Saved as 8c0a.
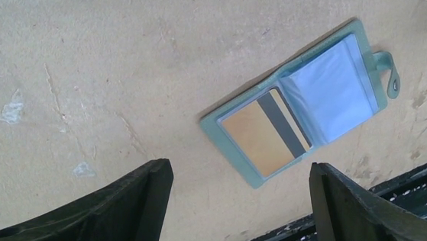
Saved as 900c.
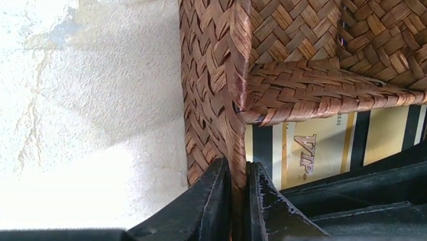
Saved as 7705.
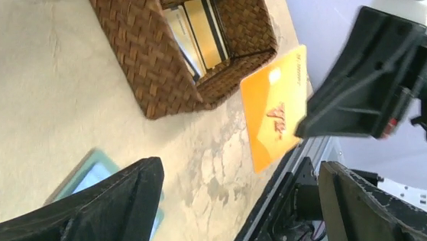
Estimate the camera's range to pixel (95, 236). about 92 mm
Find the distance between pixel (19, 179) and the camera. about 262 mm
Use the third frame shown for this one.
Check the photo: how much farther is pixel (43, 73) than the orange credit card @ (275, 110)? about 66 mm
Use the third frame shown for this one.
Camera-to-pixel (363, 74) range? about 244 mm
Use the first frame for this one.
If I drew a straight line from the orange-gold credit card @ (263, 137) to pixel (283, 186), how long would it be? about 82 mm
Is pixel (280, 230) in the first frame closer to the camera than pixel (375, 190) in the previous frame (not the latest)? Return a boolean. false
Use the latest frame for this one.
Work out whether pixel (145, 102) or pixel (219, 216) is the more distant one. pixel (219, 216)
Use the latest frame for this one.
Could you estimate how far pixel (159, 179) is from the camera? about 151 mm
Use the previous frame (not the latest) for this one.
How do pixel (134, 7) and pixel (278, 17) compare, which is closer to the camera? pixel (134, 7)
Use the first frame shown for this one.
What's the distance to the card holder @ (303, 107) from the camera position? about 286 mm
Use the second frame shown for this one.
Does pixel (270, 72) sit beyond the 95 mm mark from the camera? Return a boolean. true
